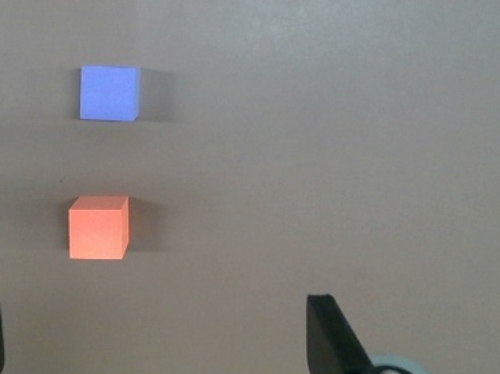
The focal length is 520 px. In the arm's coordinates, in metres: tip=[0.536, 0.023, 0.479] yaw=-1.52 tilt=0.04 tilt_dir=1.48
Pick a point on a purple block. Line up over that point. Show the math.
Purple block: pixel (110, 92)
Where the gripper would land: (193, 122)
Error right in the picture ≈ -0.091 m
Error up in the picture ≈ 0.042 m
Picture right, in the arm's axes = (cos(yaw), sin(yaw)) = (cos(-1.52), sin(-1.52)) = (0.051, -0.999)
Picture up, in the arm's axes = (-sin(yaw), cos(yaw)) = (0.999, 0.051)
Move = error right · picture right + error up · picture up = -0.091 · (0.051, -0.999) + 0.042 · (0.999, 0.051) = (0.037, 0.093) m
Target = tip + move = (0.536, 0.023) + (0.037, 0.093) = (0.573, 0.116) m
Length of the move = √(0.037² + 0.093²) = 0.100 m
Lined up before moving (within 0.02 m)? 0.100 ≥ 0.02, so no
